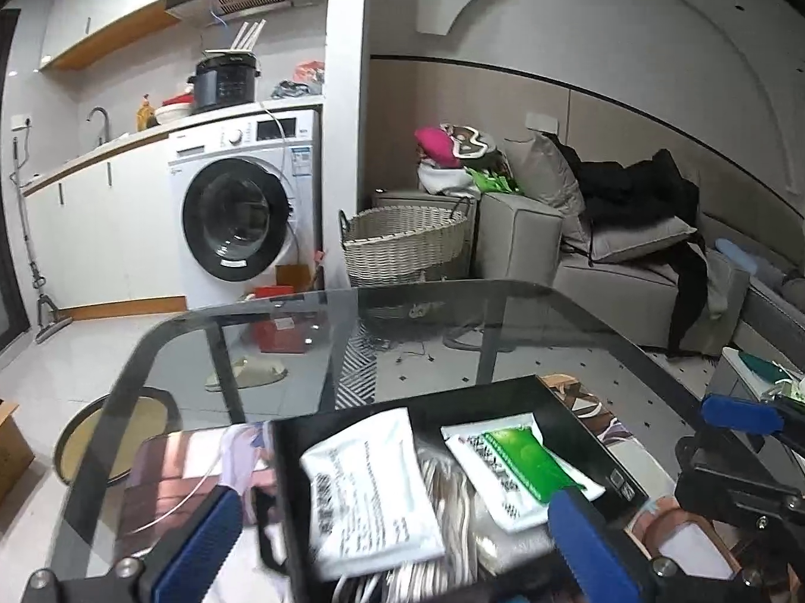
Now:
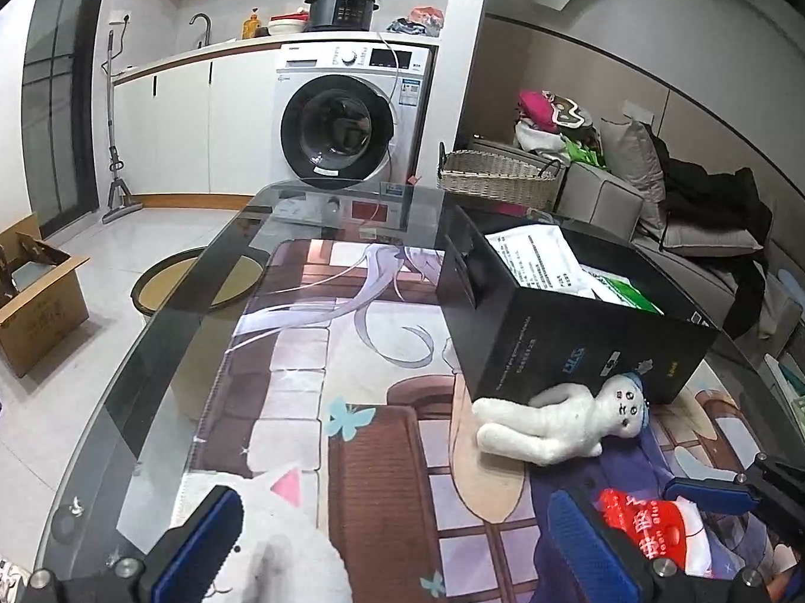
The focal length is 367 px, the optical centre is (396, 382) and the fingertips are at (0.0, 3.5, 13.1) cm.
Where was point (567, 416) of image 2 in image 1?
out of view
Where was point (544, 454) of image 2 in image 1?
out of view
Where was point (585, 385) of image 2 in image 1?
out of view
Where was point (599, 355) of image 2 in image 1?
[466, 598]
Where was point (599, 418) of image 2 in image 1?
out of view
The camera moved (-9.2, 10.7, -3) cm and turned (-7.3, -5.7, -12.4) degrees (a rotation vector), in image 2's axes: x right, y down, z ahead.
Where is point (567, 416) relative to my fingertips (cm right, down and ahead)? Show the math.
In image 1: out of view, so can't triangulate
Depth by eye ~ 16.7 cm
Right of the camera ~ 8.4 cm
Down from the camera ~ 1.7 cm
Offset = (right, down, depth) - fingertips = (8.4, 1.7, 16.7) - (0.0, 3.5, 13.1) = (8.4, -1.8, 3.6) cm
Would closing now pinch that exact spot? no
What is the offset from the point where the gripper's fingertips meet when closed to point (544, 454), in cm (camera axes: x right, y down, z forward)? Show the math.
In image 1: out of view, so can't triangulate
Depth by eye ~ 16.3 cm
Right of the camera ~ 7.0 cm
Down from the camera ~ 3.4 cm
Offset = (right, down, depth) - fingertips = (7.0, 3.4, 16.3) - (0.0, 3.5, 13.1) = (7.0, -0.1, 3.2) cm
Would closing now pinch that exact spot? no
